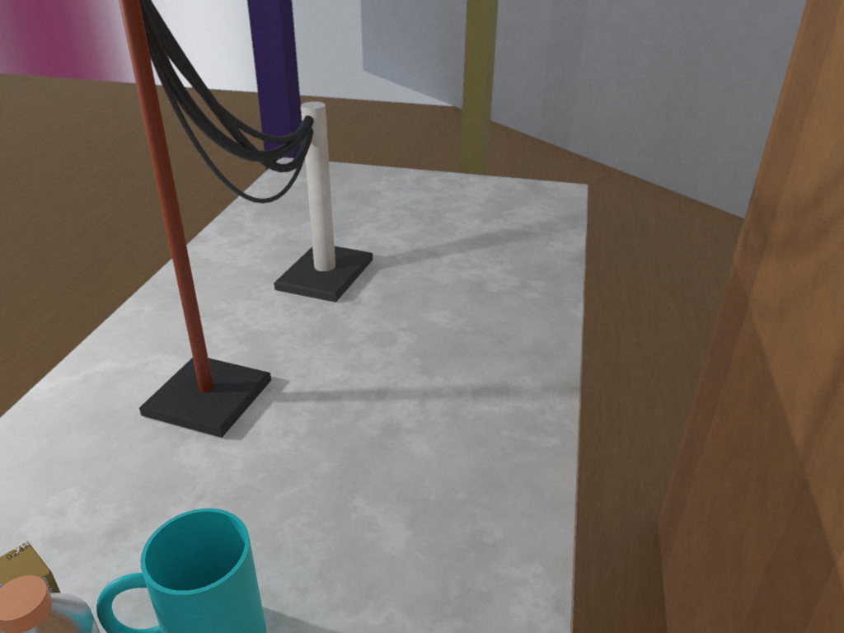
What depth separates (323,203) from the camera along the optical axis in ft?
3.029

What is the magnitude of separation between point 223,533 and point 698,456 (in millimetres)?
1125

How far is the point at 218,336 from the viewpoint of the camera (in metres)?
0.868

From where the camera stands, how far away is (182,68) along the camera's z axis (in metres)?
0.619

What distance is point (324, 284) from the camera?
0.946m

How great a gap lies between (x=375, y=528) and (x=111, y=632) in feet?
0.727

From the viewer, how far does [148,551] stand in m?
0.478

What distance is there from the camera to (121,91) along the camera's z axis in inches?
188.44

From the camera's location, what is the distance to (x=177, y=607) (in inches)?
17.86

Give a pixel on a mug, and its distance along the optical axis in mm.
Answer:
(191, 565), 527 mm

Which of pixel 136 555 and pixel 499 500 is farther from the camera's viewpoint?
pixel 499 500

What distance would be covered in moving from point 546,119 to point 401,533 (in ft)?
12.032

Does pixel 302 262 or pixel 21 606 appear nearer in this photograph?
pixel 21 606

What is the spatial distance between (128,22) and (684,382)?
6.502 feet

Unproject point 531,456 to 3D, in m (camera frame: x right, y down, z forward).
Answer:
(0.109, 0.139, 0.699)

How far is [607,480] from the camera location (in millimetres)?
1828

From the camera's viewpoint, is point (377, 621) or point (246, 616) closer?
point (246, 616)

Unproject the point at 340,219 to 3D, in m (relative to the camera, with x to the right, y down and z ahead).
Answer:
(-0.133, -0.159, 1.152)
